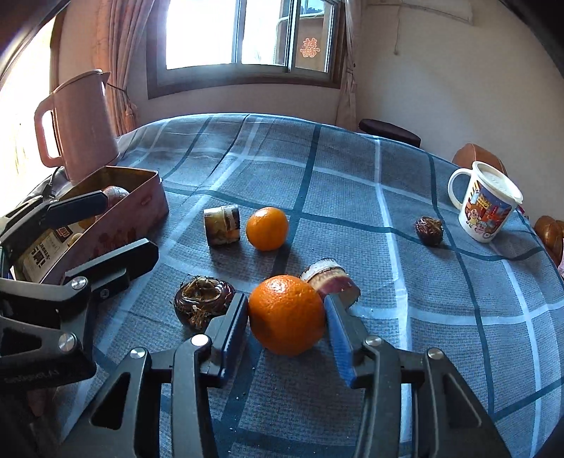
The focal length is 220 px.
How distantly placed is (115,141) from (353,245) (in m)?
0.502

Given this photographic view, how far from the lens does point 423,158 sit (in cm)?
29.3

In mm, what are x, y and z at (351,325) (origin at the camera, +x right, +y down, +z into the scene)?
(29, 36, 85)

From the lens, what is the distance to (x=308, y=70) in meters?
1.474

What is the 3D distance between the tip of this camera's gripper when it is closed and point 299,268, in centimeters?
5.2

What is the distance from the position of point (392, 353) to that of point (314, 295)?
5.3 cm

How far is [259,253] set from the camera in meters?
0.187

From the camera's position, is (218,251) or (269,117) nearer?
(218,251)

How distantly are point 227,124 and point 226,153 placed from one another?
0.253ft

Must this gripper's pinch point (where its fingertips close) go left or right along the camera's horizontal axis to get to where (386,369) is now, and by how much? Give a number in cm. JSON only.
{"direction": "right", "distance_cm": 3.3}

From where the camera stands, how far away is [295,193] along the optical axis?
10.29 inches

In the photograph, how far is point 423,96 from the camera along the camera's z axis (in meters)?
1.456

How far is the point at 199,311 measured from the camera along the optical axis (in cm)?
11.5

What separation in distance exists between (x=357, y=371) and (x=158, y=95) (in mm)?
1292

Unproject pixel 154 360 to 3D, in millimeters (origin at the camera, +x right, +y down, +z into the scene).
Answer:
(-51, 46, 64)

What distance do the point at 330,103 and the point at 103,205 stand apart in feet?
7.460

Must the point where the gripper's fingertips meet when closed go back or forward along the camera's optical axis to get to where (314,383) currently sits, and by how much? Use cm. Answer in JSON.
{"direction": "back", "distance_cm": 1.9}

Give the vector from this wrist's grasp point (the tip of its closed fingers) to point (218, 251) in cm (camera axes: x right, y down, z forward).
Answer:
(-5.9, -2.8, 5.5)

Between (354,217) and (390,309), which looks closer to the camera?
(390,309)

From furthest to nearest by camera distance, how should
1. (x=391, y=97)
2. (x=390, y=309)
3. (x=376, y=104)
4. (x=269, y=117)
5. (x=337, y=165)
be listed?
1. (x=376, y=104)
2. (x=391, y=97)
3. (x=269, y=117)
4. (x=337, y=165)
5. (x=390, y=309)

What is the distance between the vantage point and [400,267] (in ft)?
0.579

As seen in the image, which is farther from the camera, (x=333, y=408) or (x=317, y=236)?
(x=317, y=236)

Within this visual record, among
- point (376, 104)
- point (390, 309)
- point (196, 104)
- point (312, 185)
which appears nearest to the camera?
point (390, 309)

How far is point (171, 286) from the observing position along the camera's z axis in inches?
5.96

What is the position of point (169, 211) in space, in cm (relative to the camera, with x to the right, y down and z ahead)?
(-13.3, -3.5, 22.3)

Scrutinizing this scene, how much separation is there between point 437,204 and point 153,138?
21.14 inches

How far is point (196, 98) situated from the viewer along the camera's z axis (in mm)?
965
